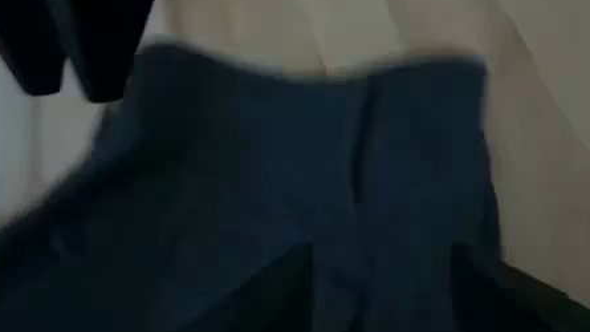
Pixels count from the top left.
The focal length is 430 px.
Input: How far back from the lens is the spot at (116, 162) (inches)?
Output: 10.6 in
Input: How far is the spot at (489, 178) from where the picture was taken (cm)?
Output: 17.2 cm
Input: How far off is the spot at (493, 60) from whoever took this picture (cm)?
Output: 19.1 cm
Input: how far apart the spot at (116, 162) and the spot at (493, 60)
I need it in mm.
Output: 217 mm
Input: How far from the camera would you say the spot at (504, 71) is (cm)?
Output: 18.7 cm
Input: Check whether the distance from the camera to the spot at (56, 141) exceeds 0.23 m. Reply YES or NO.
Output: YES
